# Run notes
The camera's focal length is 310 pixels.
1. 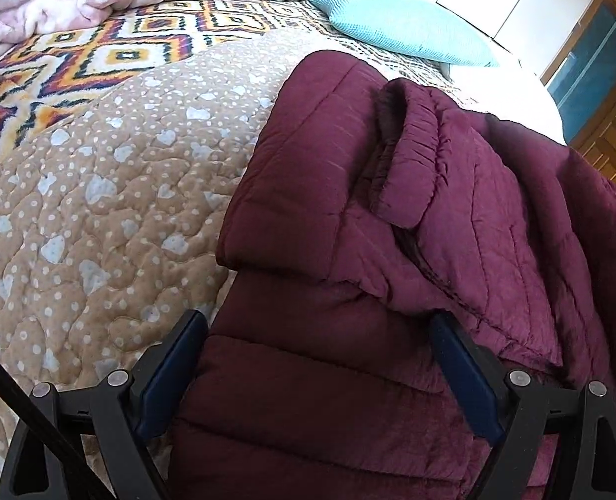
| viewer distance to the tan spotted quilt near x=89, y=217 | 114 millimetres. |
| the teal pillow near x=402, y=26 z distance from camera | 491 millimetres. |
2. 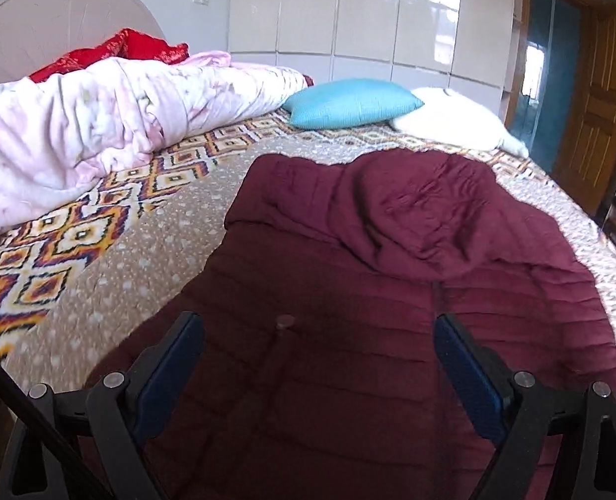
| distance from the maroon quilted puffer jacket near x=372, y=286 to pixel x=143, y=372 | 254 millimetres. |
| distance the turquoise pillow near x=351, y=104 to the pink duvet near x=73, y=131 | 756 millimetres. |
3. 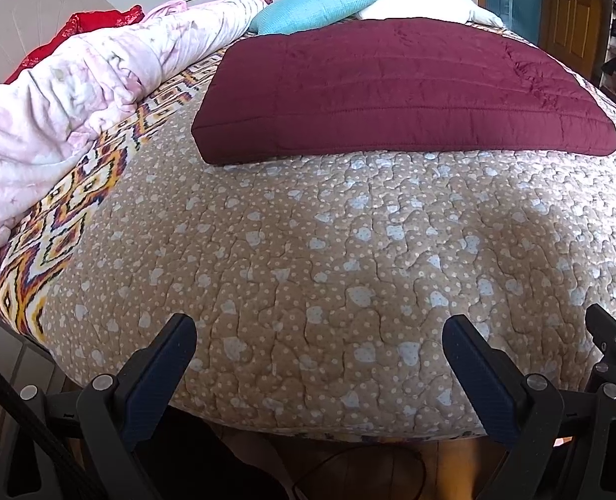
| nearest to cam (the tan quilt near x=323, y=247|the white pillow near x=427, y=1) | The tan quilt. |
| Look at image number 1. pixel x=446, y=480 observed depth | 80 millimetres. |
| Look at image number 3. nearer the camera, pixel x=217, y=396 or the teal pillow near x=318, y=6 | Pixel x=217, y=396. |
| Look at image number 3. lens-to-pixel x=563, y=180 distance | 231 millimetres. |
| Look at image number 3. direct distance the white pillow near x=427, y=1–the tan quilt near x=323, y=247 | 968 millimetres. |
